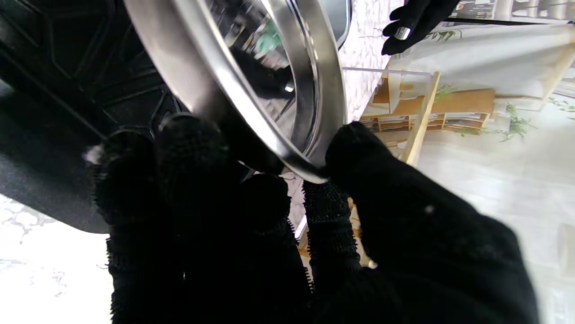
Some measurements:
[request] Depth estimate for pixel column 73, row 50, please. (Unit: cm) A rough figure will do.
[reply] 15 centimeters
[request] How far are pixel column 73, row 50 and pixel column 111, row 50 from each other? (Unit: cm) A rough figure will do.
[reply] 2 centimeters
[request] Quick one: depth of pixel column 439, row 56? (Unit: cm) A rough figure will do.
[reply] 115 centimeters
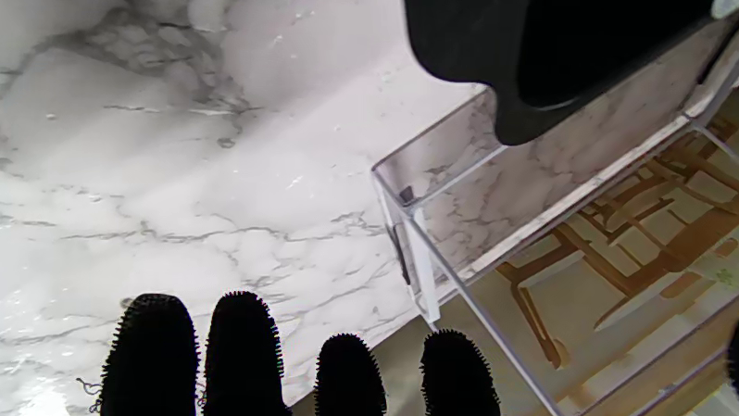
[request] Depth estimate for pixel column 287, row 155, please. (Unit: cm) A rough figure will do.
[reply] 23 centimeters
[request] How far are pixel column 503, row 7 and pixel column 156, row 5 from each other? (Unit: cm) A rough figure will do.
[reply] 10 centimeters
[request] Quick one: depth of pixel column 156, row 5? (Unit: cm) A rough figure will do.
[reply] 15 centimeters
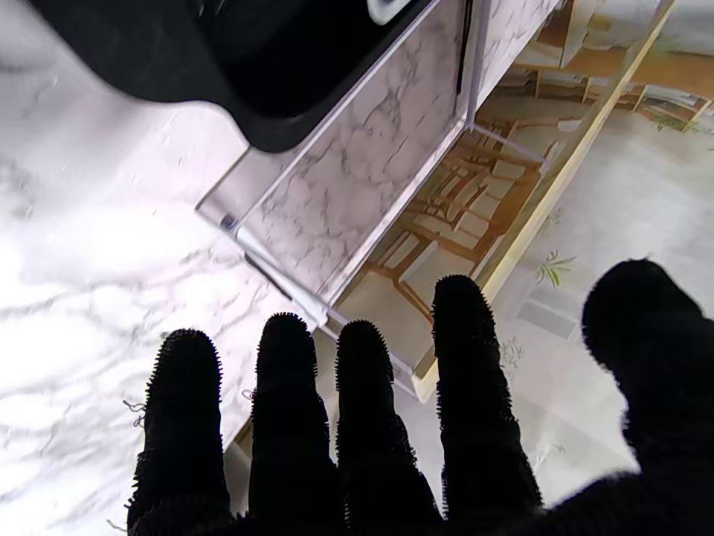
[request] Depth estimate for pixel column 610, row 440, please. (Unit: cm) A rough figure will do.
[reply] 58 centimeters
[request] How far are pixel column 322, row 244 and pixel column 470, row 62 from each other? (Unit: cm) A rough figure will do.
[reply] 30 centimeters
[request] Quick one: depth of pixel column 72, row 261? (Unit: cm) A rough figure will do.
[reply] 23 centimeters
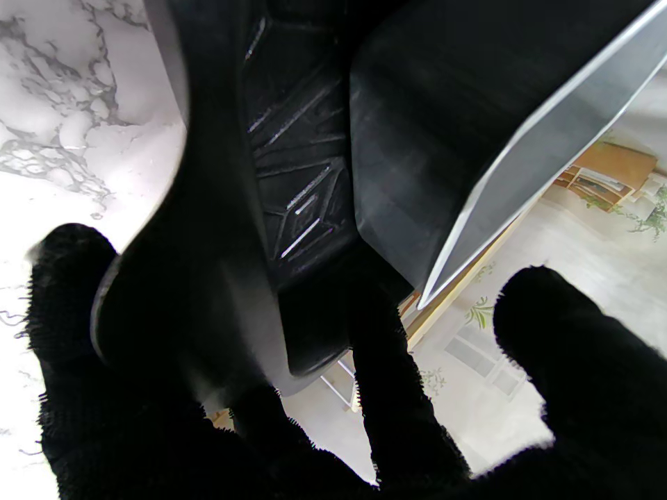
[request] Depth estimate for pixel column 78, row 155, please. (Unit: cm) A rough figure will do.
[reply] 20 centimeters
[request] How far are pixel column 488, row 458 and pixel column 76, row 158 from each other? (Unit: cm) A rough figure will do.
[reply] 73 centimeters
[request] Quick one: depth of pixel column 652, row 211? (Unit: cm) A rough figure will do.
[reply] 94 centimeters
